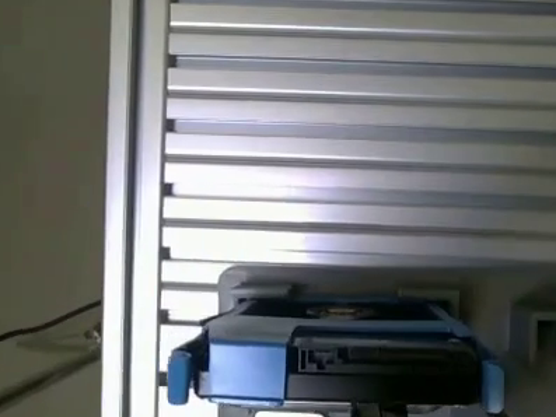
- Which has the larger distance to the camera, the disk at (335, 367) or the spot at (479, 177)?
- the spot at (479, 177)
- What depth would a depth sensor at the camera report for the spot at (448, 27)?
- 338 mm
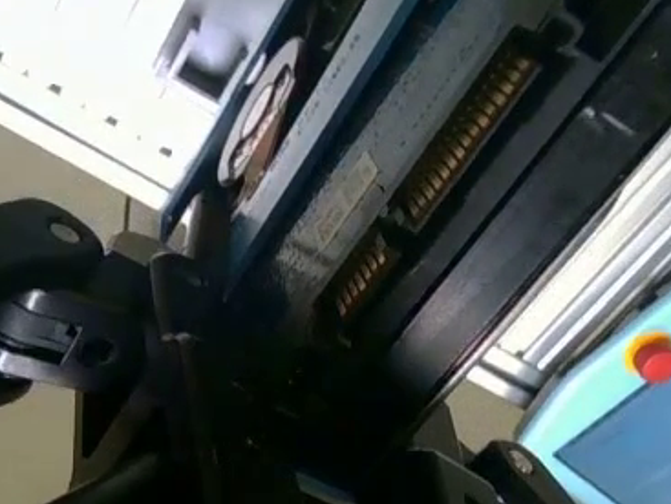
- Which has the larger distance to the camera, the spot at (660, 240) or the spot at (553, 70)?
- the spot at (660, 240)
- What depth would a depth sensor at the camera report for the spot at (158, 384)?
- 91 mm
